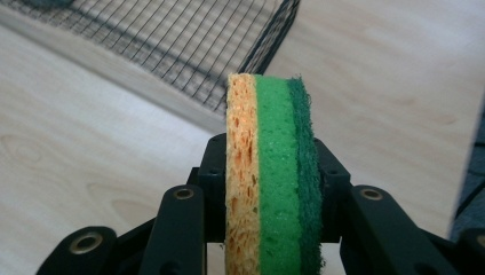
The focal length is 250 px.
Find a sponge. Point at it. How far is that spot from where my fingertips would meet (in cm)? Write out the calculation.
Where the fingertips would meet: at (261, 151), depth: about 11.2 cm
Sponge: at (273, 197), depth: about 6.8 cm
Ahead = object depth - fingertip depth = 6.8 - 11.2 = -4.4 cm
Right of the fingertips: about 0.0 cm
Down from the fingertips: about 1.0 cm
Total distance = sqrt(ahead^2 + right^2 + down^2) = sqrt((-4.4)^2 + 0.0^2 + 1.0^2) = 4.5 cm
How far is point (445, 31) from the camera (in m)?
0.275
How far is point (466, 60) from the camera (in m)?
0.264
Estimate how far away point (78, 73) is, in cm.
25.1
